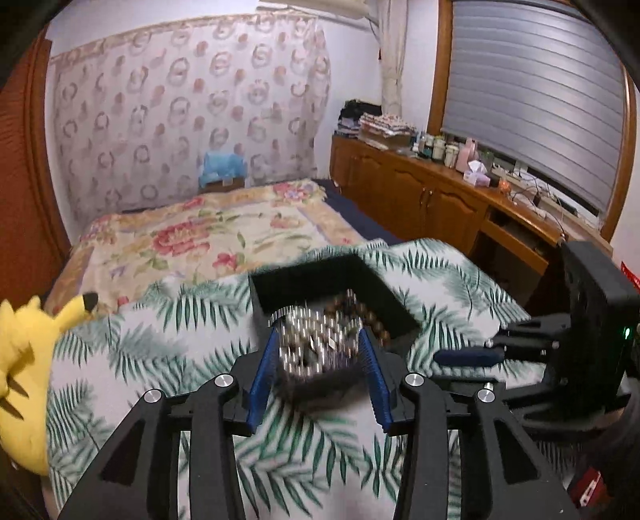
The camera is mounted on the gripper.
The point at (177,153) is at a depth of 1490mm.
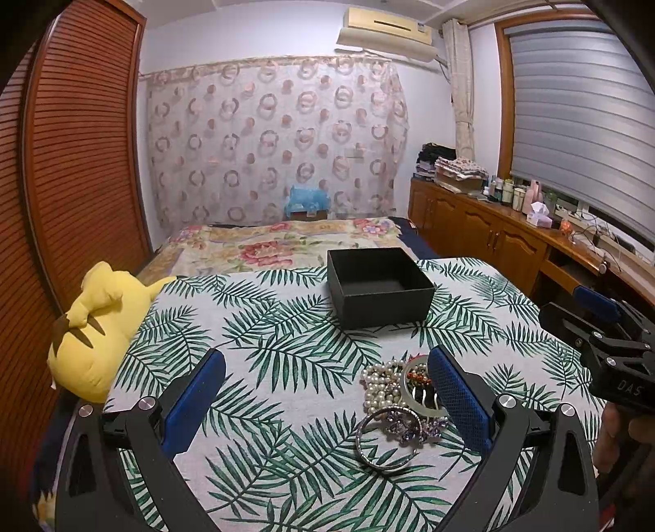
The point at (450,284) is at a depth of 427mm.
